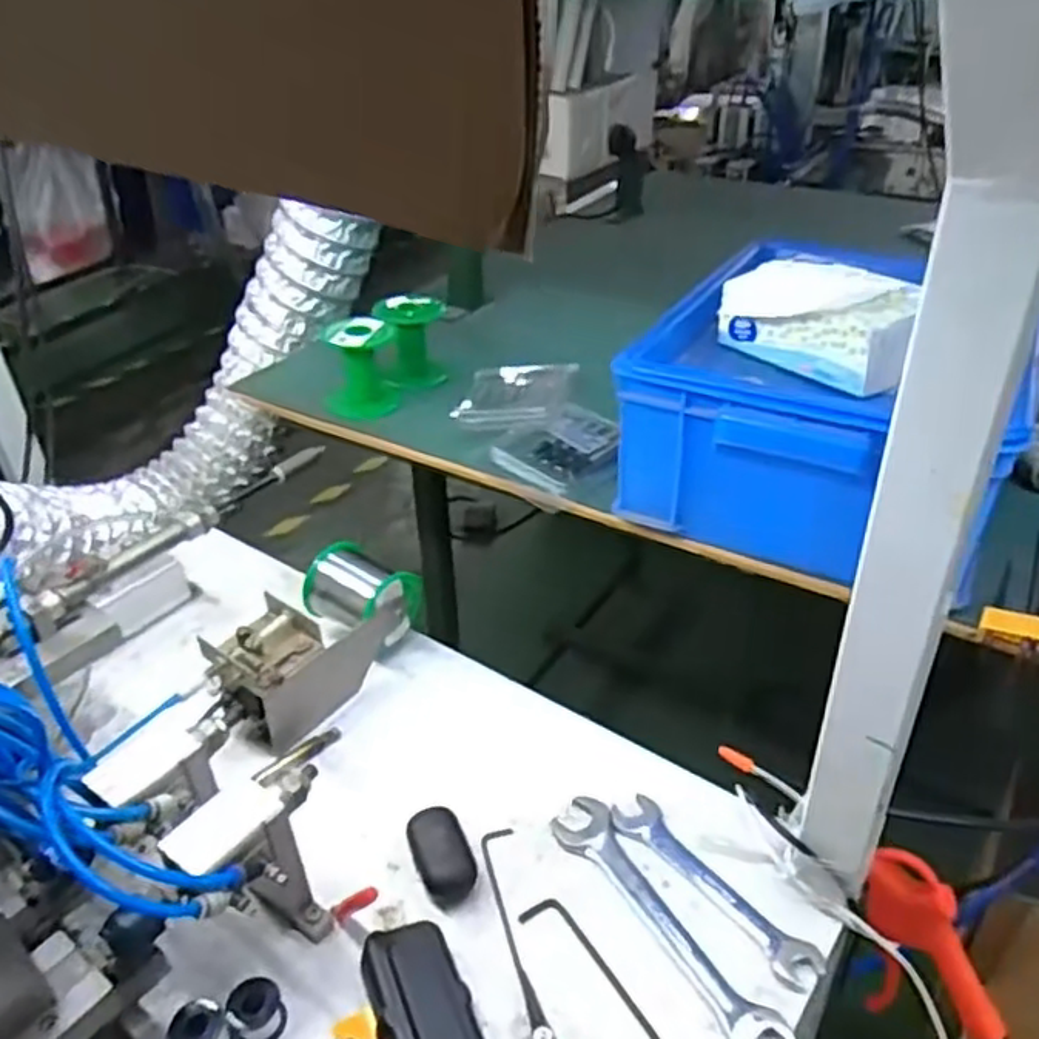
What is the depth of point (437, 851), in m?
0.558
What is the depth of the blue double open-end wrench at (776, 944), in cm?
56.1
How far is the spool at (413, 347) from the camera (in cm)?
85.0
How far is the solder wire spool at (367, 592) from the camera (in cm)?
73.4
